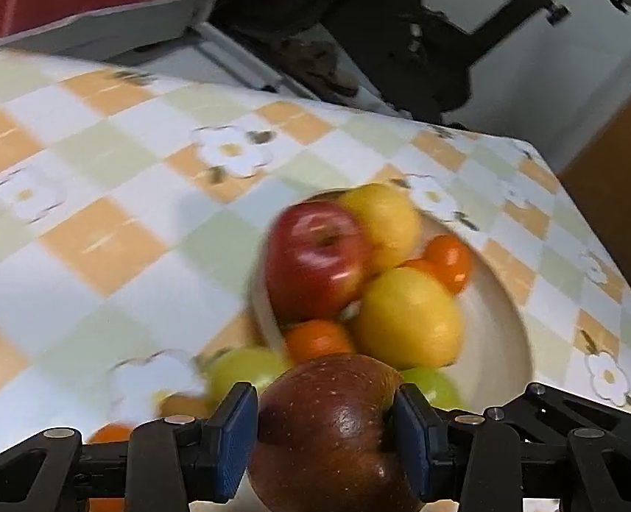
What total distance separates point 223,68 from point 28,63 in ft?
3.366

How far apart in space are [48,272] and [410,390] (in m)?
0.209

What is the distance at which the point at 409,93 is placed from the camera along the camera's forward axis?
4.180ft

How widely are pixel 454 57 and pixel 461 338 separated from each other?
101.6 cm

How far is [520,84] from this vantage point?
1.343m

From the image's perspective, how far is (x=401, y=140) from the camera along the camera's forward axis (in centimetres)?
50.7

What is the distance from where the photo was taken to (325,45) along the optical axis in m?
1.362

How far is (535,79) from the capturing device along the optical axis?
4.319ft

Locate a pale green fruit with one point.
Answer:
[245,373]

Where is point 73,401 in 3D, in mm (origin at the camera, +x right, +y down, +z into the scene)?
(-112, 67, 231)

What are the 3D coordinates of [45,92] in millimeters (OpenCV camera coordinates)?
(-193, -118, 348)

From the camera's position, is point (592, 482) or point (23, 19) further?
point (23, 19)

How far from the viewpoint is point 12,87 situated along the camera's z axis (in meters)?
0.336

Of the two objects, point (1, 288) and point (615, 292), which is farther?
point (615, 292)

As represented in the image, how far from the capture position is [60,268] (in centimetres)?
27.1

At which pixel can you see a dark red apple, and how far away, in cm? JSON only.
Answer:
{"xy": [334, 443], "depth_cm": 13.7}

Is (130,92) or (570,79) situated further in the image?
(570,79)

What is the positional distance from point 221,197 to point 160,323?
0.358 feet

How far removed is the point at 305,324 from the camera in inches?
10.96
